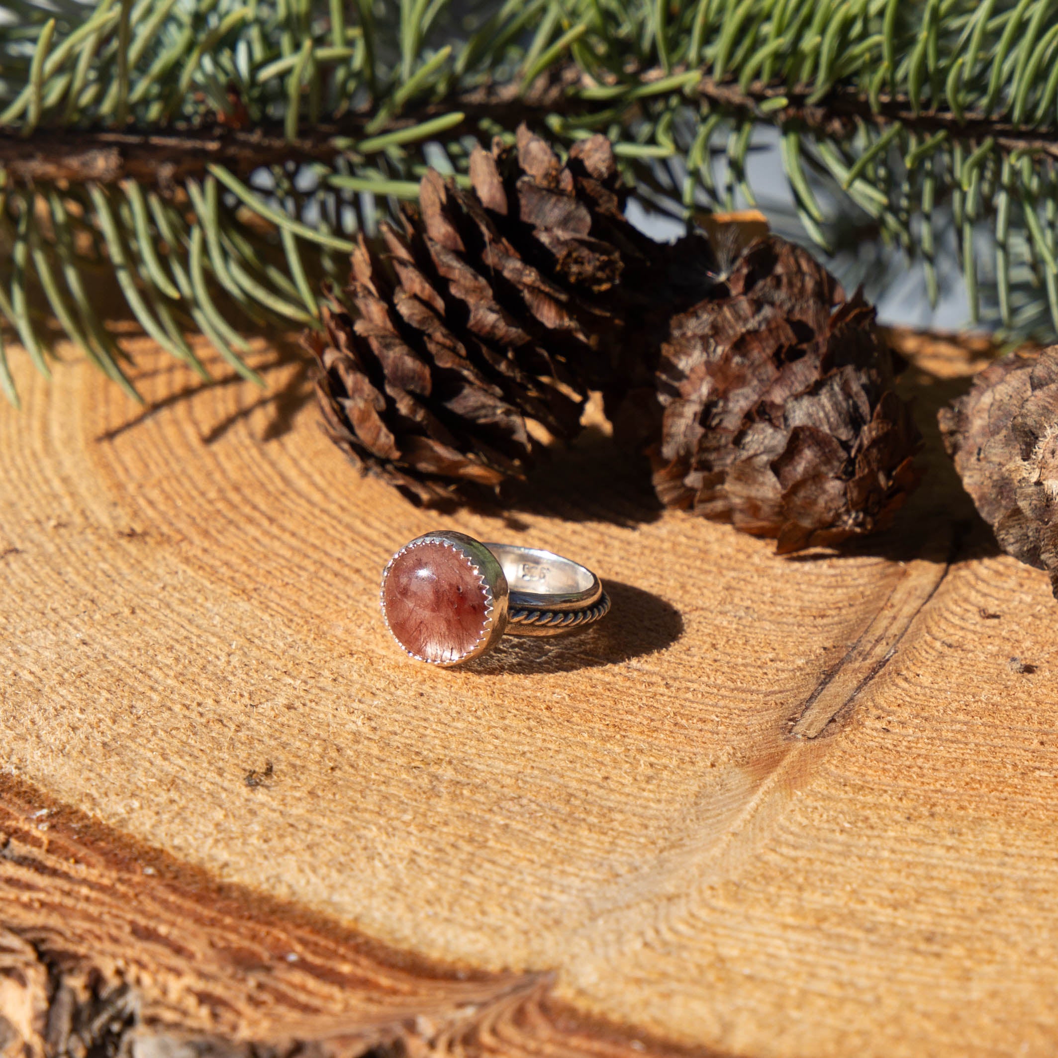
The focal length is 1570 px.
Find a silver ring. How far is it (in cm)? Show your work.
Location: (482, 597)
Edge pixels: (381, 599), (605, 593)
Apparent size = √((605 - 381)² + (599 - 593)²) = 224 px
Actual size ≈ 2.3 cm
Distance from the camera = focal length × actual size / apparent size = 1570 × 2.3 / 224 = 16.1 cm
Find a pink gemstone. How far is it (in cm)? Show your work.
Location: (435, 603)
Edge pixels: (413, 547), (457, 660)
Apparent size = √((457 - 413)² + (660 - 547)²) = 121 px
Actual size ≈ 1.2 cm
Distance from the camera = focal length × actual size / apparent size = 1570 × 1.2 / 121 = 15.6 cm
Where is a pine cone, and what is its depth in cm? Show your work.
Location: (495, 320)
Edge pixels: (346, 450), (622, 205)
Apparent size = √((622 - 346)² + (450 - 205)²) = 369 px
Actual size ≈ 4.0 cm
Distance from the camera = focal length × actual size / apparent size = 1570 × 4.0 / 369 = 17.0 cm
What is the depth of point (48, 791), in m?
0.14
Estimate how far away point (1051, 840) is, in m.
0.13
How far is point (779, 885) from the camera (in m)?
0.13
